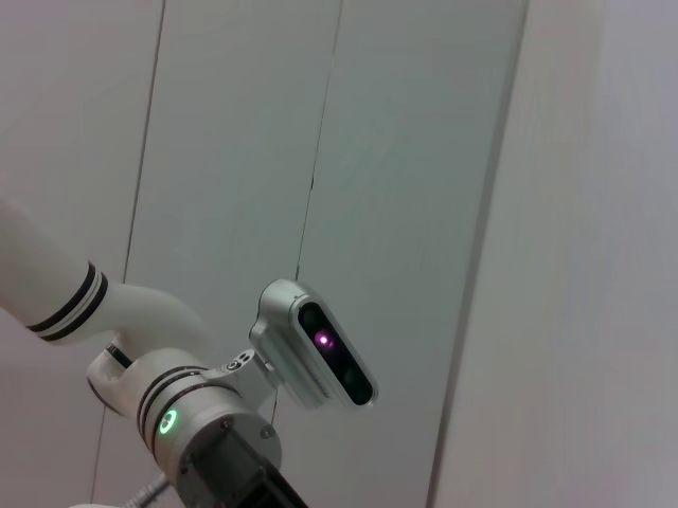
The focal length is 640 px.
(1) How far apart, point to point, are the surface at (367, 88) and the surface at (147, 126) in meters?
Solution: about 0.47 meters
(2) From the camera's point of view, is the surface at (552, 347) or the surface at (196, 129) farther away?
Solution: the surface at (196, 129)
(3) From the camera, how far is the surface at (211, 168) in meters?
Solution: about 1.37 meters
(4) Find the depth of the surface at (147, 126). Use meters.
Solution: about 1.37 meters
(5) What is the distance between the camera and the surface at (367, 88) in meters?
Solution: about 1.32 meters
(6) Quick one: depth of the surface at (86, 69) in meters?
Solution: about 1.37 meters
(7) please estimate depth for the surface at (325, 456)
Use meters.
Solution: about 1.40 meters
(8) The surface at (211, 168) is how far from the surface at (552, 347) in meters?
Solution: about 0.80 meters
